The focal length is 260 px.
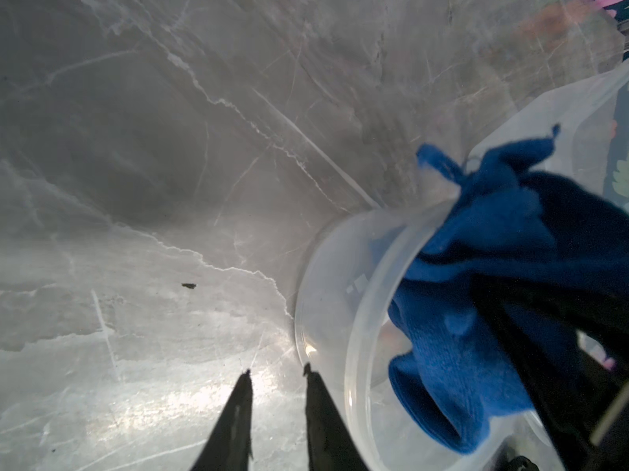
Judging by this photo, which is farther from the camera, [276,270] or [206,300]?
[276,270]

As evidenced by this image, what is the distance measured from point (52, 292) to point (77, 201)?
0.141 ft

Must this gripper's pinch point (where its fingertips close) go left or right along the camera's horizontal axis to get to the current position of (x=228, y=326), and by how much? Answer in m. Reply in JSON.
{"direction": "left", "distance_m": 0.044}

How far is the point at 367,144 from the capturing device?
207mm

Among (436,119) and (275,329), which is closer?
(275,329)

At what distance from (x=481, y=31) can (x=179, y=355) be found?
0.359 meters

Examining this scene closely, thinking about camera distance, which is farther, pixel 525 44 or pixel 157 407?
pixel 525 44

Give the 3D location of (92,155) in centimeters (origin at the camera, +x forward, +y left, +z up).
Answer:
(11.8, 10.9, 3.7)

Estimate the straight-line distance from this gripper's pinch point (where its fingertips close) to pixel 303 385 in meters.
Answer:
0.114

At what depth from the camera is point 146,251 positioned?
134mm

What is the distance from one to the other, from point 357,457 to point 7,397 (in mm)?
163

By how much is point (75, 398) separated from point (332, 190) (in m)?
0.188

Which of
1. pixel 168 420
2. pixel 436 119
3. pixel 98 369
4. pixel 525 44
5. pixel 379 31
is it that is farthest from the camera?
pixel 525 44

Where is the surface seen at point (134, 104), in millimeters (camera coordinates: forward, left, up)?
(126, 93, 63)

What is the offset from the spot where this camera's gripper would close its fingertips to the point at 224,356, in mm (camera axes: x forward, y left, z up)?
(67, 46, -21)

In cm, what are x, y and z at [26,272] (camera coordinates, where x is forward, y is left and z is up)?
(10.8, 13.5, -1.6)

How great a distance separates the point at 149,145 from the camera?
0.130m

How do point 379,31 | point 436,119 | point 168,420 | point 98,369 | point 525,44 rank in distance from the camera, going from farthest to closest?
1. point 525,44
2. point 436,119
3. point 379,31
4. point 168,420
5. point 98,369

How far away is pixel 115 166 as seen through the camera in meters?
0.123

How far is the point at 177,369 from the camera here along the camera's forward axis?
0.482ft

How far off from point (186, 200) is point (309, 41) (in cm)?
12.7

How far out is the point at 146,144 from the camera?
13.0 cm

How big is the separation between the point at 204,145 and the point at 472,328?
0.537ft

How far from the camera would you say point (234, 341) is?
0.164 m

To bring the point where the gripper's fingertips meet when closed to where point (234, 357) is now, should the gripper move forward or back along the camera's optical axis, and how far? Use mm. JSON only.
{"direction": "forward", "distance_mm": 70}

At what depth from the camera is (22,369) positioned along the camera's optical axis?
0.109 meters

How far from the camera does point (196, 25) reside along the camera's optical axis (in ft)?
0.454
